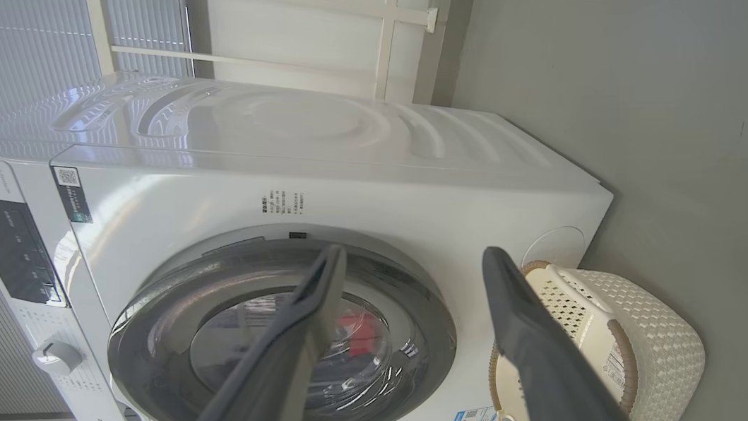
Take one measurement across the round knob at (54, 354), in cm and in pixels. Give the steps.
Actual size ~ 5.3 cm
Opposite edges: (43, 343), (71, 371)
Apparent size = sqrt((71 - 43)**2 + (371 - 343)**2) = 40 px
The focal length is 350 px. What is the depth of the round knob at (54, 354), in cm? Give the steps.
Distance from the camera = focal length * actual size / apparent size = 350 * 5.3 / 40 = 46.4 cm
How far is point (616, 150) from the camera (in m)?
0.478
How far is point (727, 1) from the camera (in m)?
0.338
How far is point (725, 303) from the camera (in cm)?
33.9
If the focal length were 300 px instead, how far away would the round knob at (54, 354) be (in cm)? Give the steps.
Distance from the camera = focal length * actual size / apparent size = 300 * 5.3 / 40 = 39.8 cm
